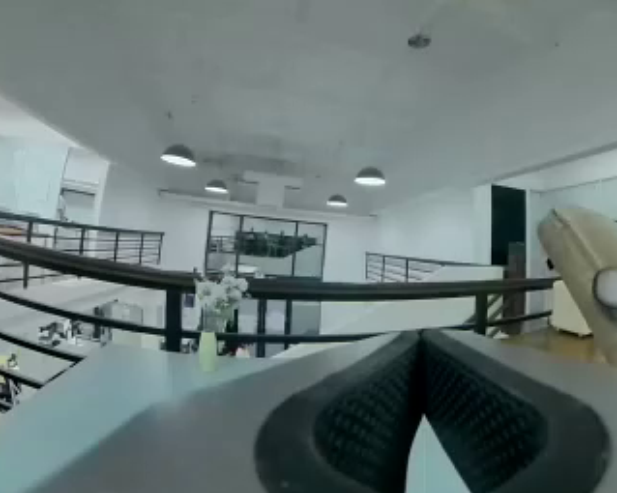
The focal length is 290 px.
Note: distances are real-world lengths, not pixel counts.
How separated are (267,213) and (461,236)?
469.1 centimetres

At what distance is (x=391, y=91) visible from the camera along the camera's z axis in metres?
3.631

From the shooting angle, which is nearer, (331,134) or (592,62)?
(592,62)

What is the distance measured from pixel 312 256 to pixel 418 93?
503.0cm

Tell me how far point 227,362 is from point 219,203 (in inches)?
264.92

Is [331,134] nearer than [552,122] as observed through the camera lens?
No

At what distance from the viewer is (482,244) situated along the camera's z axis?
4.005 m

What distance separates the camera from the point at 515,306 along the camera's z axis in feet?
9.952

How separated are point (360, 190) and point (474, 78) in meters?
4.270

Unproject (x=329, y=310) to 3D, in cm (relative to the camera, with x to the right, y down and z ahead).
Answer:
(51.7, 168.1, 791.2)

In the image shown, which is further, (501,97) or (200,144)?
(200,144)

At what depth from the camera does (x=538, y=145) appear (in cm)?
229.0

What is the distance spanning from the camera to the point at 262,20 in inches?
107.20

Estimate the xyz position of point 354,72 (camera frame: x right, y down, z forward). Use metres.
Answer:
(0.492, -2.250, 3.358)

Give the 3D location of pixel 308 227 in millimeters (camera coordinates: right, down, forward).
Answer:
(-9, -487, 7700)

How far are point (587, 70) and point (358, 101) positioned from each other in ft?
10.328

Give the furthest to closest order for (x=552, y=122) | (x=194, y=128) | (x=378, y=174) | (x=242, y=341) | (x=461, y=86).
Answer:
(x=194, y=128)
(x=378, y=174)
(x=461, y=86)
(x=552, y=122)
(x=242, y=341)

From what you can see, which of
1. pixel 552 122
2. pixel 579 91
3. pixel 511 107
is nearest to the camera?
pixel 579 91

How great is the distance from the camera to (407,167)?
5.037 m

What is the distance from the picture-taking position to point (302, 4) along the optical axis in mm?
2401

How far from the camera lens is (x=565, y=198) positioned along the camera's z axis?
135.05 inches

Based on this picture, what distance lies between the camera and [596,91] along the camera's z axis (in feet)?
4.989

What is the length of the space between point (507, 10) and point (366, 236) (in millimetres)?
6225
